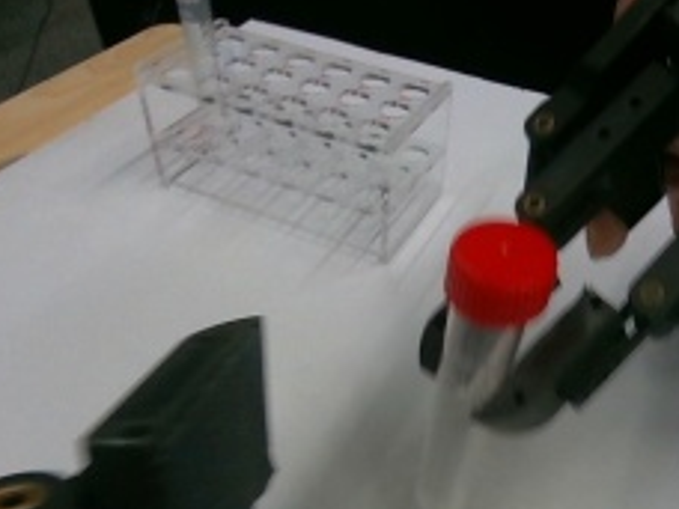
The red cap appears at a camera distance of 0.127 metres.
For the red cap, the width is 0.021 metres.
